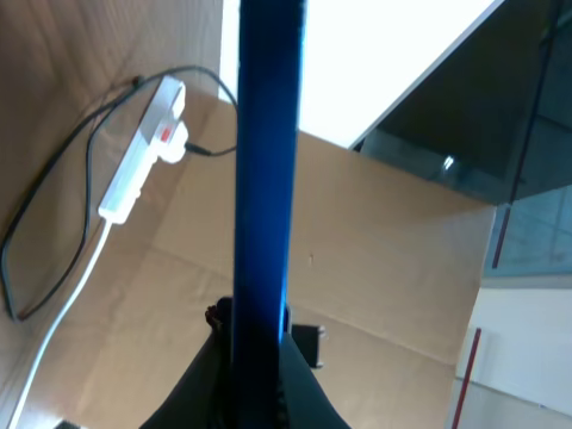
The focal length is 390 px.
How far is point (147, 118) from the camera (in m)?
0.502
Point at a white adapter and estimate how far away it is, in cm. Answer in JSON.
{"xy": [161, 136], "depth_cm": 49.4}
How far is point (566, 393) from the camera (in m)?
2.302
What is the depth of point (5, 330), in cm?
37.4
